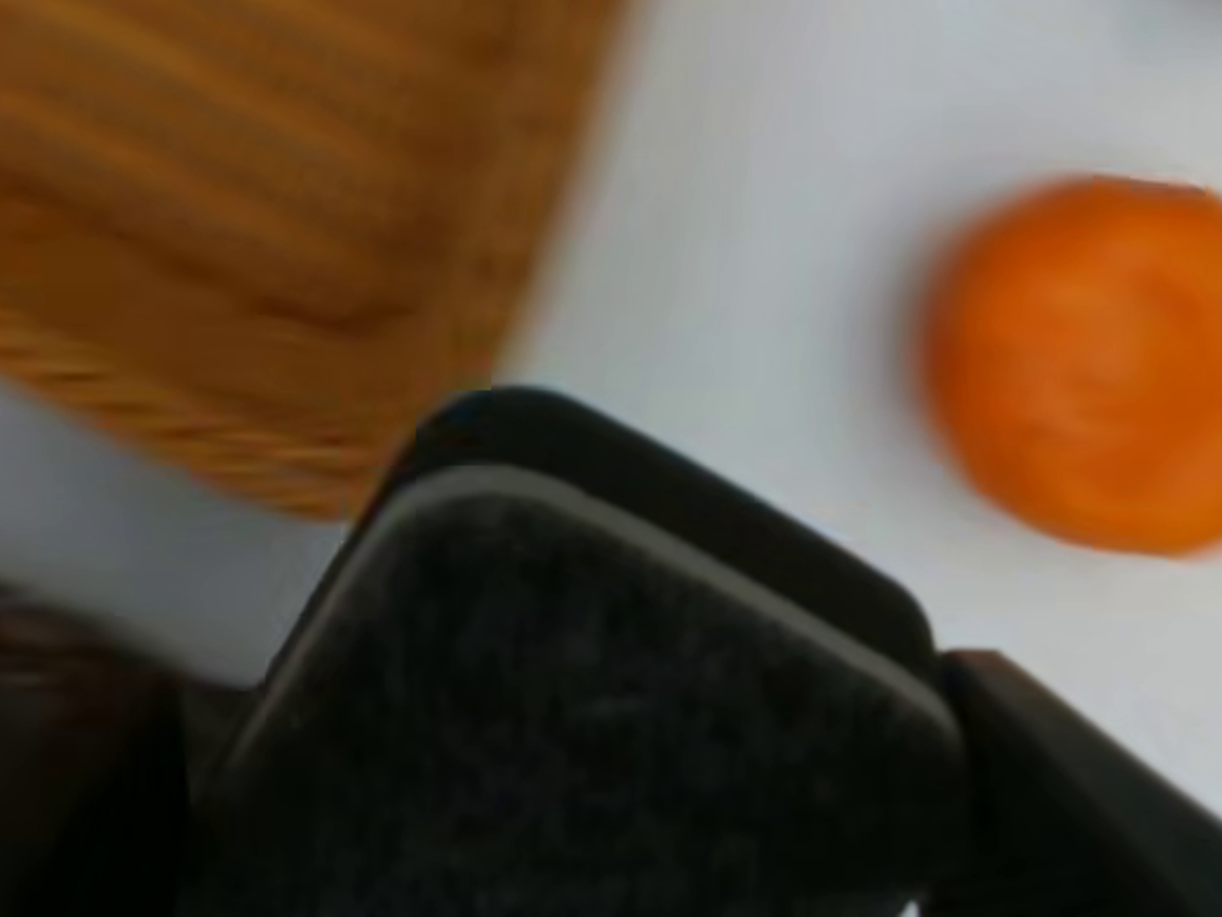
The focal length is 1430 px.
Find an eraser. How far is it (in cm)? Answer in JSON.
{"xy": [588, 730], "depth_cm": 9.4}
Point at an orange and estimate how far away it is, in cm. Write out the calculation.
Position in the image: (1089, 365)
Edge pixels: (1076, 179), (1076, 544)
Size in the image = 544 − 179 = 365 px
Physical size ≈ 6.4 cm
Distance from the camera = focal length × physical size ÷ size in the image = 1430 × 6.4 ÷ 365 = 25.1 cm
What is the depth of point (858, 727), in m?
0.094
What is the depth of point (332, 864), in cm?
9.7
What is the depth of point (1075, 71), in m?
0.261
